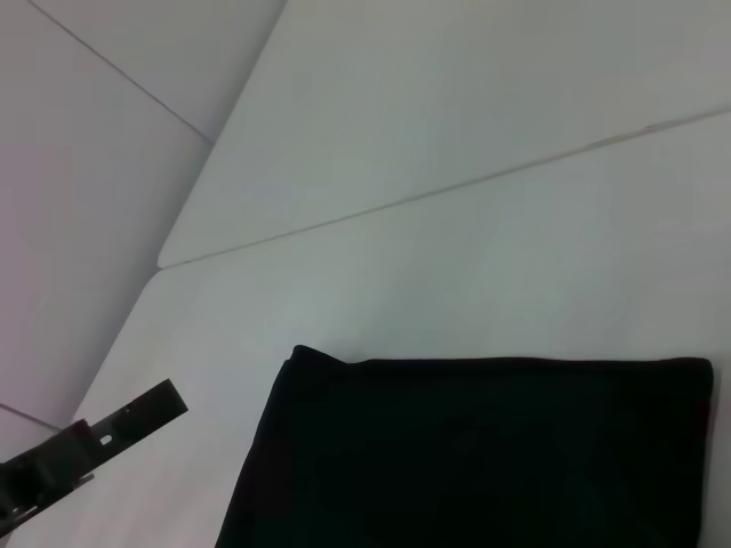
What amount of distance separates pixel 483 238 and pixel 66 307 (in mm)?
545

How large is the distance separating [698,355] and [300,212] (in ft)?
1.267

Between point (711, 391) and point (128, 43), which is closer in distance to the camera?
point (711, 391)

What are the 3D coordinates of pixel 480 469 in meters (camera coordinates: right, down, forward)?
(0.048, 0.086, 0.307)

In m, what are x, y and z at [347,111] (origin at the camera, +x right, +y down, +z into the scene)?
(-0.022, -0.153, 0.641)

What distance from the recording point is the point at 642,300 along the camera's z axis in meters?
0.303

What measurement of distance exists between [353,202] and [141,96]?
42.8 centimetres

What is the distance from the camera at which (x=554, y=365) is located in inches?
12.36

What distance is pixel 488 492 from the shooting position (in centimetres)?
29.9

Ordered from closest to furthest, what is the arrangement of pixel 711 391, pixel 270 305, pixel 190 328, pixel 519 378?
pixel 711 391, pixel 519 378, pixel 270 305, pixel 190 328

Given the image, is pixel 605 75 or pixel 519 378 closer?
pixel 519 378

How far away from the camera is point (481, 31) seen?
0.538 meters

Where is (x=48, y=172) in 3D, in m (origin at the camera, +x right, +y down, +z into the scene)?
(-0.352, -0.113, 0.761)

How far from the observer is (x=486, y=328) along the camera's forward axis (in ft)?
1.184

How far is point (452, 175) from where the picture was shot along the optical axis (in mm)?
460

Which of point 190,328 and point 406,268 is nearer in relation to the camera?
point 406,268

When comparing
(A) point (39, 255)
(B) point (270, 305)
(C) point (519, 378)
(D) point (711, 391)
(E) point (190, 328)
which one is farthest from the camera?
(A) point (39, 255)

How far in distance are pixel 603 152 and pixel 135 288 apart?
608 mm

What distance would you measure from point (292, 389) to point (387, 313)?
0.074 meters

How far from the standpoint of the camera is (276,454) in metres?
0.398

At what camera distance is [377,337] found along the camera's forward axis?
42.3 centimetres

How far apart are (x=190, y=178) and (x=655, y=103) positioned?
63.8 cm

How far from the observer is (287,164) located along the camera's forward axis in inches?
26.59
